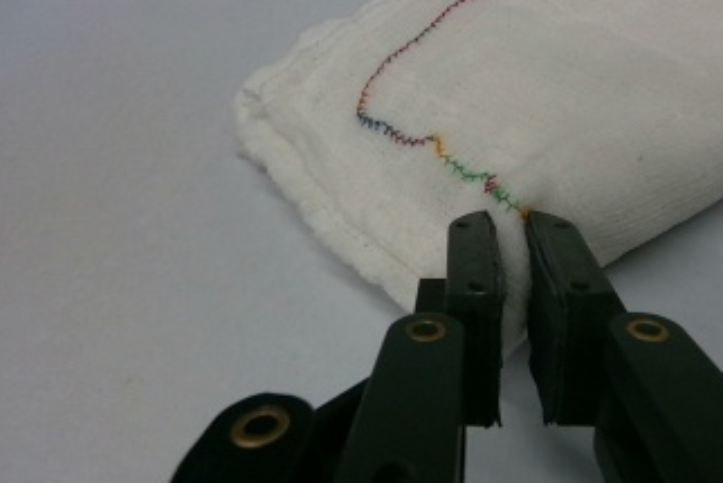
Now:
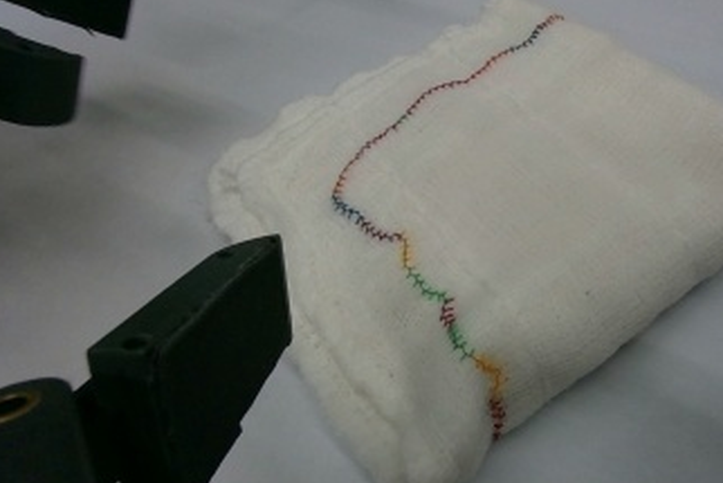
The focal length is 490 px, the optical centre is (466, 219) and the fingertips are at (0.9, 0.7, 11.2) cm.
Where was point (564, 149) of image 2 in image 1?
[616, 44]
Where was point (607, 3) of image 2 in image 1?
out of view
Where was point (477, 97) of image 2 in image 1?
[508, 4]
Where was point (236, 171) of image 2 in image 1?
[261, 92]
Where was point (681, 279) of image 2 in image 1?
out of view
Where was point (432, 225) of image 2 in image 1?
[466, 123]
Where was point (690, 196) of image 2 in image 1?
out of view
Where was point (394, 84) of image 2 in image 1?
out of view
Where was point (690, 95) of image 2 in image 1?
out of view
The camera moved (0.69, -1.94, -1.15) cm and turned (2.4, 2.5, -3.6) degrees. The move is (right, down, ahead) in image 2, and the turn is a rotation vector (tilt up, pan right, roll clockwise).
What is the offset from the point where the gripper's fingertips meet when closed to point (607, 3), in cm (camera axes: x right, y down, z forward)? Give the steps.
In image 1: out of view, so can't triangulate
Depth ≈ 21.4 cm
Right of the camera = (x − centre x) × depth ÷ focal length = (607 − 466) × 21.4 ÷ 490 = 6.2 cm
Down from the camera = (y − centre y) × depth ÷ focal length = (3 − 219) × 21.4 ÷ 490 = -9.4 cm
From the fingertips = (right, down, depth) − fingertips = (6.2, -9.4, 21.4) − (0.9, 0.7, 11.2) = (5.3, -10.1, 10.2) cm
Between the fingers? no
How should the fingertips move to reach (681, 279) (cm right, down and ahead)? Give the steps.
In image 1: out of view, so can't triangulate
Depth ≈ 12.2 cm
Right of the camera = (x − centre x) × depth ÷ focal length = (681 − 466) × 12.2 ÷ 490 = 5.4 cm
Down from the camera = (y − centre y) × depth ÷ focal length = (279 − 219) × 12.2 ÷ 490 = 1.5 cm
From the fingertips = (right, down, depth) − fingertips = (5.4, 1.5, 12.2) − (0.9, 0.7, 11.2) = (4.5, 0.8, 1.0) cm
Between the fingers? maybe
